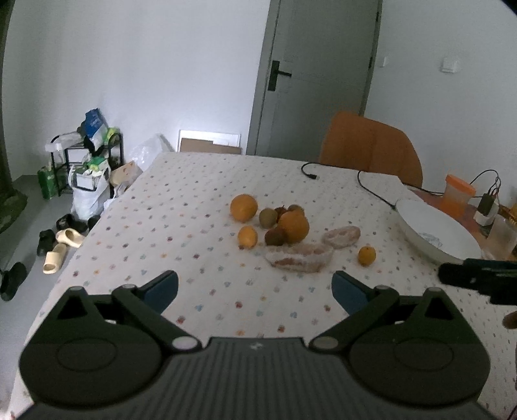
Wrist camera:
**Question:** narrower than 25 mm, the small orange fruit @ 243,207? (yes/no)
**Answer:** No

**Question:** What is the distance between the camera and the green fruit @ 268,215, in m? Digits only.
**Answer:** 0.328

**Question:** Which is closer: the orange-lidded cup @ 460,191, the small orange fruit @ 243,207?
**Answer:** small orange fruit

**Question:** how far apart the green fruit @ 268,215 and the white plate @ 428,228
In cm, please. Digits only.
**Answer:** 34.2

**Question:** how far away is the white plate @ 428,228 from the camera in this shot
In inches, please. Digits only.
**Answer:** 15.8

